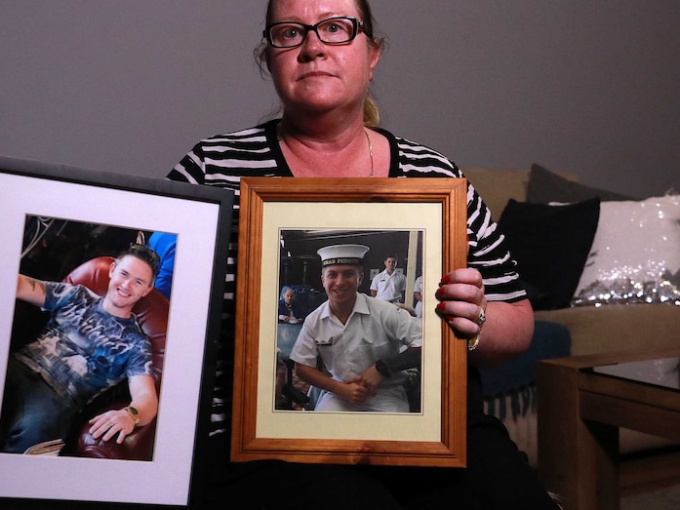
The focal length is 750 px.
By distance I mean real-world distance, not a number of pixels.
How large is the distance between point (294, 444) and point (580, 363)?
0.78 meters

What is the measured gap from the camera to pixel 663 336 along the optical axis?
235cm

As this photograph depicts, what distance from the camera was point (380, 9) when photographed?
3.03 metres

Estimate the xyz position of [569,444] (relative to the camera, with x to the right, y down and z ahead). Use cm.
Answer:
(44, 36, 143)

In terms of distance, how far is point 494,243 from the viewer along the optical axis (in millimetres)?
1183

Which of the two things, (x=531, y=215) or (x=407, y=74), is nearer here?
(x=531, y=215)

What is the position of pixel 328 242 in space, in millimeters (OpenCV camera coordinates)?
(-15, -16, 939)

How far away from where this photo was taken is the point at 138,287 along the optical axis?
88cm

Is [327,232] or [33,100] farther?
[33,100]

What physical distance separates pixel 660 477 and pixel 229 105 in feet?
5.98

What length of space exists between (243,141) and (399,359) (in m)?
0.44

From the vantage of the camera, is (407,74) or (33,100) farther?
(407,74)

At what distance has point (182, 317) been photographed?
0.89m

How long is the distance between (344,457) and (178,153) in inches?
73.9

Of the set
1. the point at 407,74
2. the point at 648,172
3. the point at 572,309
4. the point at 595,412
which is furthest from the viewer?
the point at 648,172

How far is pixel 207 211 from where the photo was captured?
915 millimetres

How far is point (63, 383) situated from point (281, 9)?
630 mm

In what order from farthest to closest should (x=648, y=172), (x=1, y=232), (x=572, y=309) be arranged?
(x=648, y=172)
(x=572, y=309)
(x=1, y=232)

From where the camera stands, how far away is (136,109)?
251 centimetres

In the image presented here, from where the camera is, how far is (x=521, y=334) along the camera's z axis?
3.64 feet

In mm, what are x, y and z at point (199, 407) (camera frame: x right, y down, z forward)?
(-167, 181, 889)

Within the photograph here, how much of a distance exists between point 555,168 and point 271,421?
297 centimetres

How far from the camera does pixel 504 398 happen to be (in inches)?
78.4
